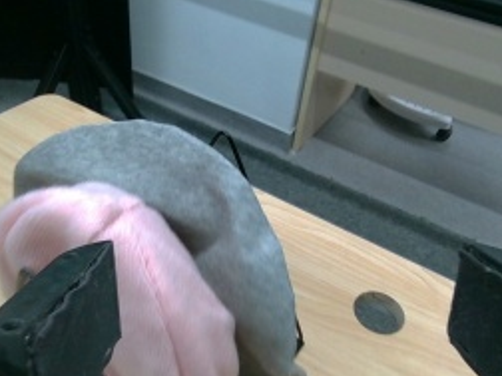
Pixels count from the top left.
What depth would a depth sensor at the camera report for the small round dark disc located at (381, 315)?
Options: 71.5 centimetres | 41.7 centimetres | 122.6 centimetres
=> 41.7 centimetres
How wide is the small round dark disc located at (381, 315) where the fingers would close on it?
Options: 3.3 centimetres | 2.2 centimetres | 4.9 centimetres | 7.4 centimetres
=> 4.9 centimetres
